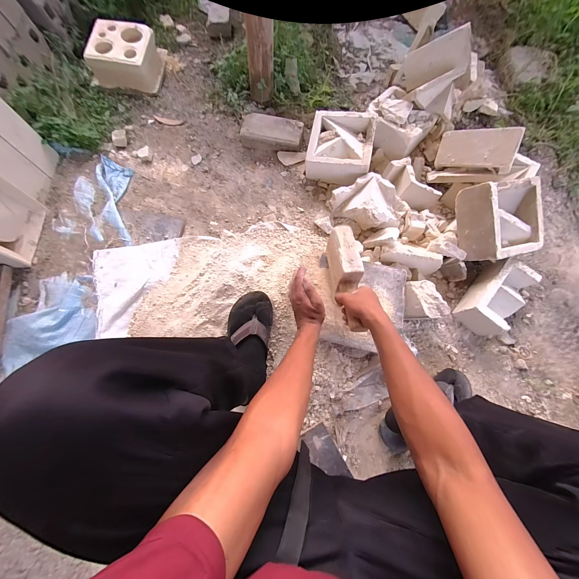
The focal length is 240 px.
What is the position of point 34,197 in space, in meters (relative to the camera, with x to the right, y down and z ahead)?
(-0.790, -0.285, 0.757)

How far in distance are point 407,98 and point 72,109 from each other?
1.171 m

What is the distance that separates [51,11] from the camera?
90.4 cm

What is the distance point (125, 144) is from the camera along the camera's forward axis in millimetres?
896

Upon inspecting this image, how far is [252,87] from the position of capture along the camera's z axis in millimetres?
930

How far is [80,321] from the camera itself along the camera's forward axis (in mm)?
674

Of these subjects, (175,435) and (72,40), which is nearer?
(175,435)

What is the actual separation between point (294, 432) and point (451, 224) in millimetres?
817

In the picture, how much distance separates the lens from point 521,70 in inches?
36.88

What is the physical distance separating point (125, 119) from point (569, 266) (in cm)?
161.7

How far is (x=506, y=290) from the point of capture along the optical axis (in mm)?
648

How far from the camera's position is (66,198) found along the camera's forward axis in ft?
2.627

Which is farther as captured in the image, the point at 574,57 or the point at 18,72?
the point at 574,57

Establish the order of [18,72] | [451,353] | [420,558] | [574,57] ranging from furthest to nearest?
[574,57], [18,72], [451,353], [420,558]

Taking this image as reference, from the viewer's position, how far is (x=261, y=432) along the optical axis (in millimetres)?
292

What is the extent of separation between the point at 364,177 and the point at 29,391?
83.1 centimetres

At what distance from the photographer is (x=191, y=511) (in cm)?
20.8

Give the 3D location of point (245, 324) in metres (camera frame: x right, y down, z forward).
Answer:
(-0.104, 0.082, 0.577)

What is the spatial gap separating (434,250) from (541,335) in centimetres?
39.3

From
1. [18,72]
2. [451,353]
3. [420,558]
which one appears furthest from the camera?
[18,72]

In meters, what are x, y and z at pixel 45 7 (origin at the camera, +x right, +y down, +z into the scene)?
(-0.887, -1.026, 0.890)

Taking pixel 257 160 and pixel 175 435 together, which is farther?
pixel 257 160

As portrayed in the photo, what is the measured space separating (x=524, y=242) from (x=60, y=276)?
133.0cm
